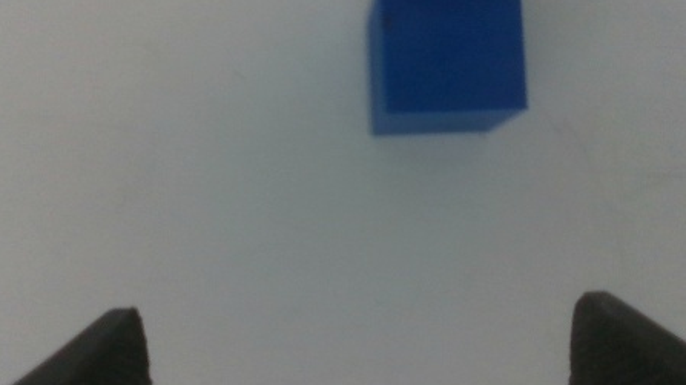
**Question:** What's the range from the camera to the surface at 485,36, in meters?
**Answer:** 0.244 m

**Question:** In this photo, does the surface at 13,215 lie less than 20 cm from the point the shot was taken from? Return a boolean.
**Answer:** false

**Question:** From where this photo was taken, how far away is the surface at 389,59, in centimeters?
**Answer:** 24.2 cm

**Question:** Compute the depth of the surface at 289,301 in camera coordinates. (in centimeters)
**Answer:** 28.4 cm

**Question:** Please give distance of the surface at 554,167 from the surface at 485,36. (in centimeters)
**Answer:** 7.7 cm

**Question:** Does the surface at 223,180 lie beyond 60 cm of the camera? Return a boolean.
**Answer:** false

